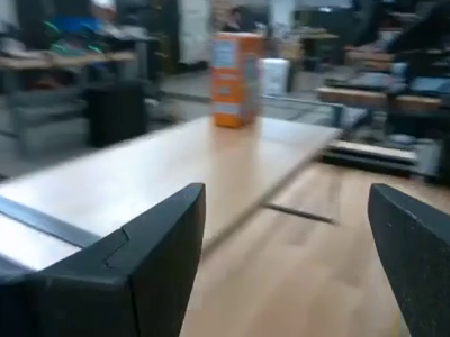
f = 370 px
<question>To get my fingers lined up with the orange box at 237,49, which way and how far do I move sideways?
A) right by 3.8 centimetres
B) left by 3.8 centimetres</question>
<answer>B</answer>
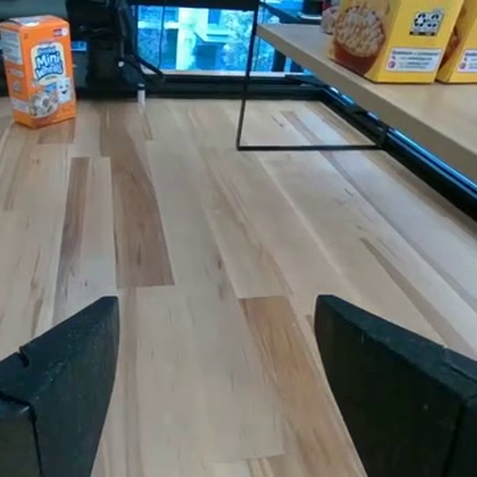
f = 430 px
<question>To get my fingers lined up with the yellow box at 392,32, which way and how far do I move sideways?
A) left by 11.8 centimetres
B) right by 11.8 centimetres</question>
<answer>B</answer>
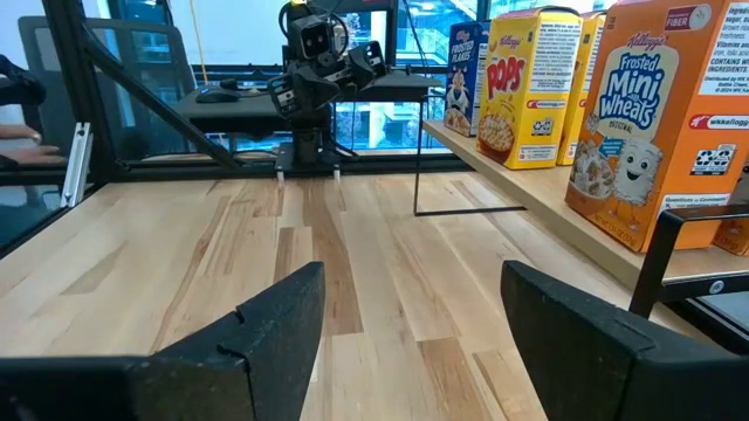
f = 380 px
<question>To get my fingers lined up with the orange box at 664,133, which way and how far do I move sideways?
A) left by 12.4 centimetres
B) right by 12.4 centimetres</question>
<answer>B</answer>
